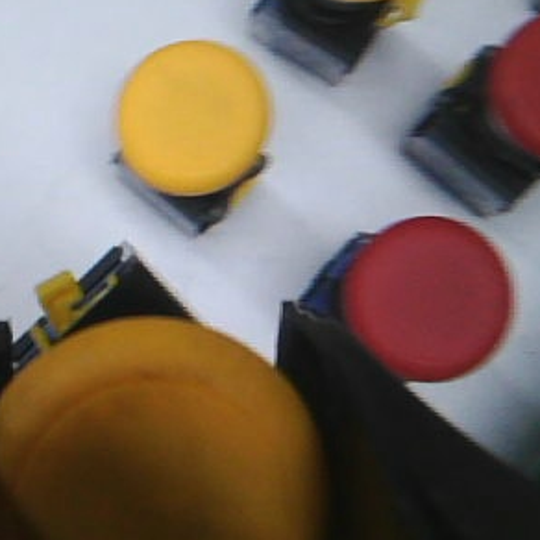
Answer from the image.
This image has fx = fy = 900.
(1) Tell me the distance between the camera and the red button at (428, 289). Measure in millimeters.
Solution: 206 millimetres
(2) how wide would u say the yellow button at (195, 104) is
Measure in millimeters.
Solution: 36 millimetres
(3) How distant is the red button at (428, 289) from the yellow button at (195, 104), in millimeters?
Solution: 68 millimetres
